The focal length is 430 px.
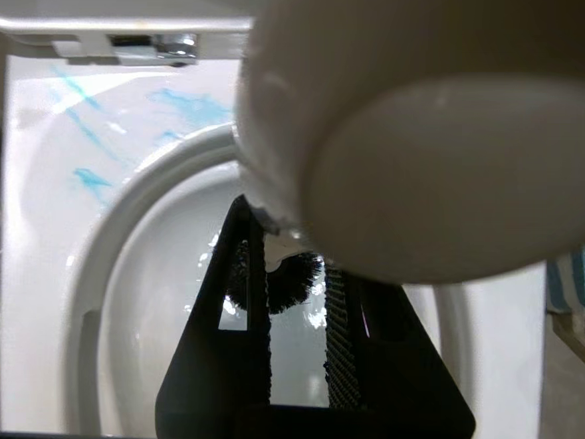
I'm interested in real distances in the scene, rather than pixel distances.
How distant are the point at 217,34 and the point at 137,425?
12.49 inches

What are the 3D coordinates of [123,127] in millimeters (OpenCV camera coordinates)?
(-124, -68, 305)

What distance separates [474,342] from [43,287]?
302 millimetres

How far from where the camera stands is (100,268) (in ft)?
1.047

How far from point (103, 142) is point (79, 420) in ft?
0.656

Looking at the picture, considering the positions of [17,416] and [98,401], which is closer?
[17,416]

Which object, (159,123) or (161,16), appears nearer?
(161,16)

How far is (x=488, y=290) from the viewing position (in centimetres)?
31.1

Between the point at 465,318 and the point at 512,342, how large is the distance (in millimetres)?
32

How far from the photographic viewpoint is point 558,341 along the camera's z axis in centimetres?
72.2

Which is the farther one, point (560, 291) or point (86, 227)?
point (560, 291)

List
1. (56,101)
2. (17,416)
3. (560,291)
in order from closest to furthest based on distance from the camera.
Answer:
1. (17,416)
2. (56,101)
3. (560,291)

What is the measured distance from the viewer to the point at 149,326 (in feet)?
1.276

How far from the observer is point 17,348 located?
27.5cm

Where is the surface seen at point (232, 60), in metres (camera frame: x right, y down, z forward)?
(-0.046, -0.119, 0.320)

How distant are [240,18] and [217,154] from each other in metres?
0.107

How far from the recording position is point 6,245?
28.6 cm

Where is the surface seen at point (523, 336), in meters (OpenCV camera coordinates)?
(0.156, 0.080, 0.308)

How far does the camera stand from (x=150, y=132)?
306mm

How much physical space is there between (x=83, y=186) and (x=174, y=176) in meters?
0.073

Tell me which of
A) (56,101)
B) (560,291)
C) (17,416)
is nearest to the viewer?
(17,416)

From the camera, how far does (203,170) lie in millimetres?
367

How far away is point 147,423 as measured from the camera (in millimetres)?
359
